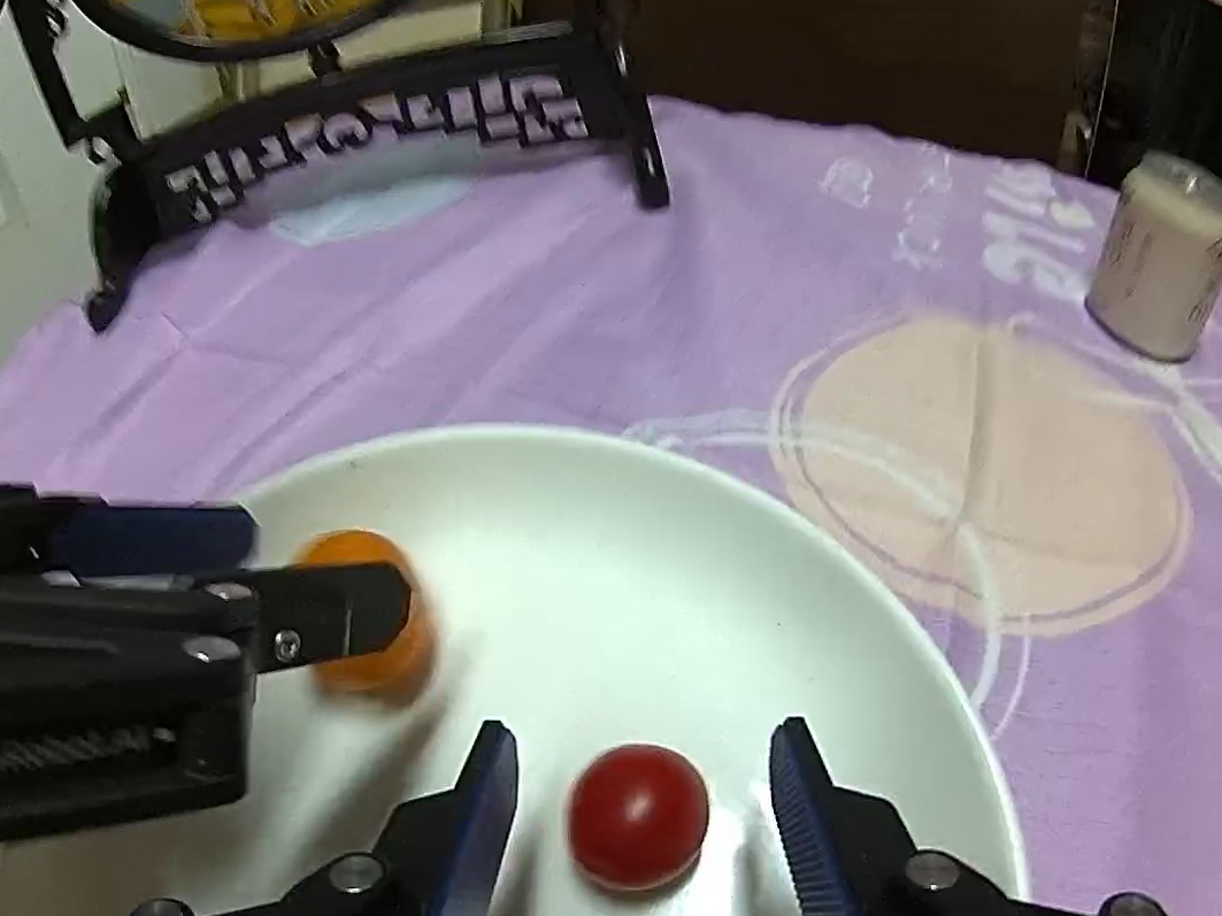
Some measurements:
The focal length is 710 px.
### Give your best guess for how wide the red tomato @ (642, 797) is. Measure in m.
0.028 m

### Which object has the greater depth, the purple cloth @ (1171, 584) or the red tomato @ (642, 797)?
the purple cloth

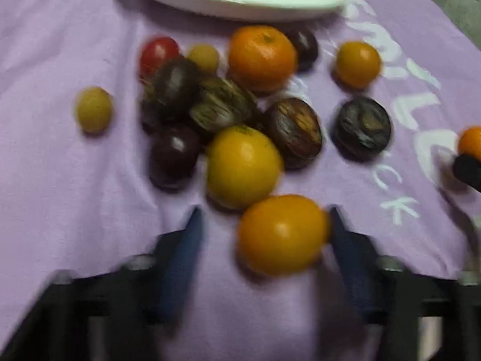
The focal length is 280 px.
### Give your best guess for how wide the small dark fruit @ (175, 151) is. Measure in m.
0.022 m

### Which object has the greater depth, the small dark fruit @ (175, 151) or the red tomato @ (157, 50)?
the red tomato

